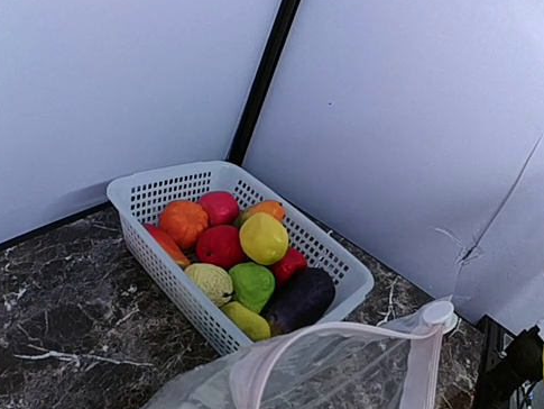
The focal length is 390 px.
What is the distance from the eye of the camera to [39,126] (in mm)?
470

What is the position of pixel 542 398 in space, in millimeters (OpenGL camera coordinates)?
(560, -381, -581)

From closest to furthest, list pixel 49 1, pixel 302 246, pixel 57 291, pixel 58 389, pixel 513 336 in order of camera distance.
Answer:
pixel 58 389, pixel 49 1, pixel 57 291, pixel 302 246, pixel 513 336

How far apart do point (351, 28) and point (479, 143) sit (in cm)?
35.5

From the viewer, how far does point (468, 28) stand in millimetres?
634

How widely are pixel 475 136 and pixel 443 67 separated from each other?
0.148 meters

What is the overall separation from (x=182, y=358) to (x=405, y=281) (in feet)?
1.677

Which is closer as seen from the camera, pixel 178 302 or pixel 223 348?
pixel 223 348

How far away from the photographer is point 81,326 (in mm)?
422

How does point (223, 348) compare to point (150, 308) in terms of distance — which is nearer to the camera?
point (223, 348)

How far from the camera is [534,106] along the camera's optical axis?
60.7 cm

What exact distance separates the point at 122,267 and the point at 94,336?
0.428 feet

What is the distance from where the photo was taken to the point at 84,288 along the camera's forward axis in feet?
1.549

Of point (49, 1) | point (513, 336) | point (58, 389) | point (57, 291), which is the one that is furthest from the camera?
point (513, 336)

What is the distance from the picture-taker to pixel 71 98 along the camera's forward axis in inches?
19.37

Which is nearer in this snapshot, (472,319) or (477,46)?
(477,46)

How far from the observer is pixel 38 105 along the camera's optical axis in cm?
45.0

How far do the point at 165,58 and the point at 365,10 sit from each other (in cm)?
42.9

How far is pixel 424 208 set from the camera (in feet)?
2.583

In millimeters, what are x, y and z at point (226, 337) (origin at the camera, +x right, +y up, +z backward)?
(-50, -147, -406)

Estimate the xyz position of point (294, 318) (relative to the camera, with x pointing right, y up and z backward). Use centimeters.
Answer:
(3.1, -14.9, -49.2)

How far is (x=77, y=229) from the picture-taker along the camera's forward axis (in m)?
0.557

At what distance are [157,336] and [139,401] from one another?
99mm
